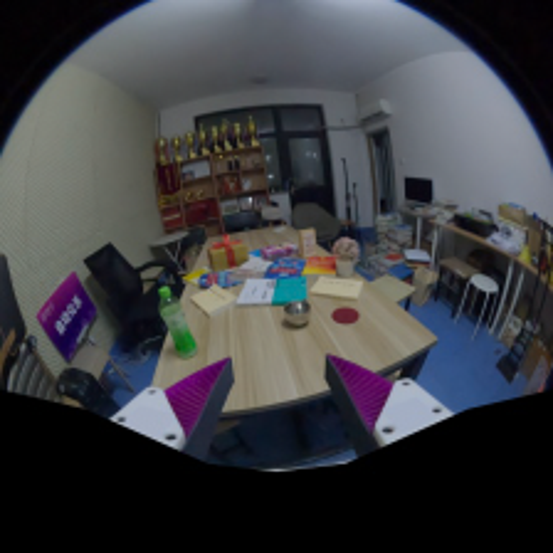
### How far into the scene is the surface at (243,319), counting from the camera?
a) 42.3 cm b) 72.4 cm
b

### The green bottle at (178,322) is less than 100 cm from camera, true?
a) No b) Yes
b

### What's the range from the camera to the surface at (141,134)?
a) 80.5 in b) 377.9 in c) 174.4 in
a

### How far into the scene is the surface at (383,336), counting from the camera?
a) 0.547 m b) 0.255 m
a

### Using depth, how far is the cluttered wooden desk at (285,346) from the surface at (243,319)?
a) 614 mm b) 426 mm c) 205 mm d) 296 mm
c

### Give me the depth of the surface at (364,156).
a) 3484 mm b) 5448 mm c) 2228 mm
a

